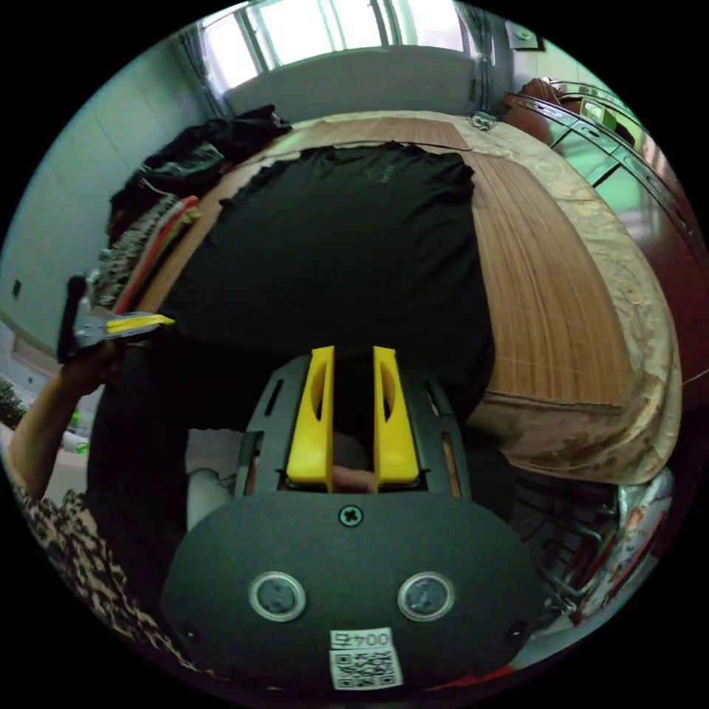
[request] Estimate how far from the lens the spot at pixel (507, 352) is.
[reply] Roughly 0.228 m.
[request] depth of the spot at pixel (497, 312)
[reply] Close to 0.251 m.
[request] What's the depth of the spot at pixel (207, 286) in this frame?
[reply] Roughly 0.356 m from the viewpoint.
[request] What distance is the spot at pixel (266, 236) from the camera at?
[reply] 0.374 m or so.
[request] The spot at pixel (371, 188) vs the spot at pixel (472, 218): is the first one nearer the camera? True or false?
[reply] False.
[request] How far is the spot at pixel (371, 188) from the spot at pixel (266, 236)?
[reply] I get 0.269 m.
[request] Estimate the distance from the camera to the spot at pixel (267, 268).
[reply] 0.331 m from the camera.
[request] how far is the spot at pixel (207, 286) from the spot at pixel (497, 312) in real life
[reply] Around 0.534 m, point to point.
